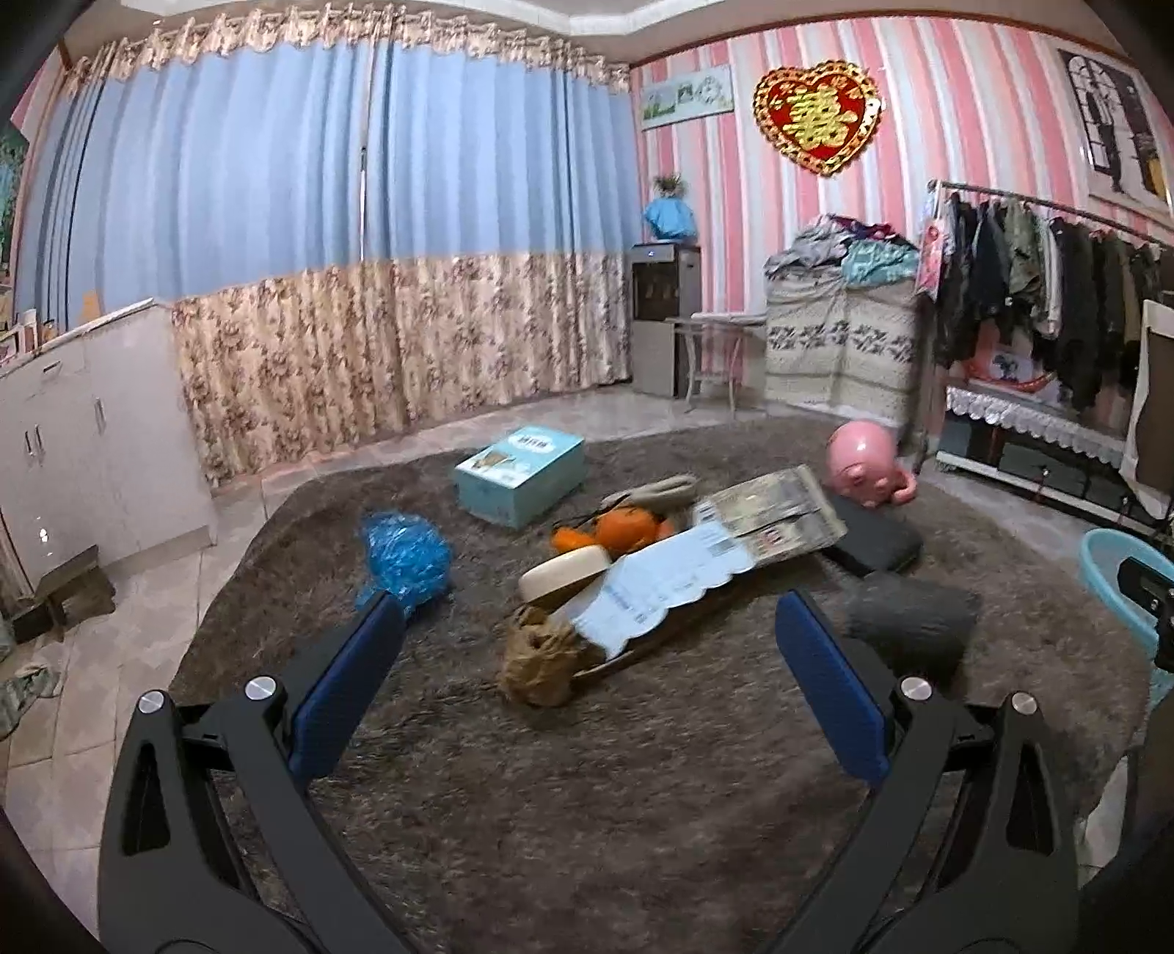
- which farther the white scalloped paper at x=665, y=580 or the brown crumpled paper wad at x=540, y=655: the white scalloped paper
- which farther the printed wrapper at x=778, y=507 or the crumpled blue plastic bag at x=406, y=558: the printed wrapper
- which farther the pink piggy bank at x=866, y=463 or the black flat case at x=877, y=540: the pink piggy bank
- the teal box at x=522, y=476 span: 12.8 cm
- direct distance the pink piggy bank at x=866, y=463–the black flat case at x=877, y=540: 9.2 cm
